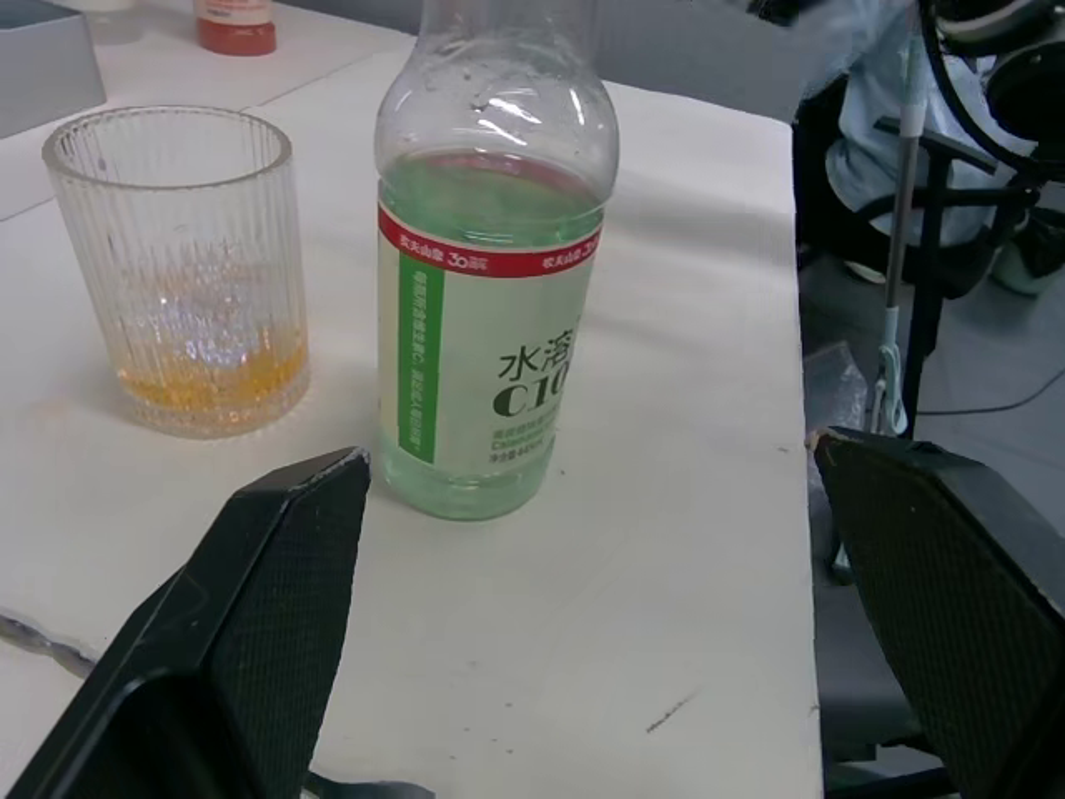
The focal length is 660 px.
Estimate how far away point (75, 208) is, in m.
0.180
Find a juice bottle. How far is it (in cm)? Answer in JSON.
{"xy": [496, 125], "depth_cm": 15.3}
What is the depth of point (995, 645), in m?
0.064
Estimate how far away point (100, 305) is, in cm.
20.4
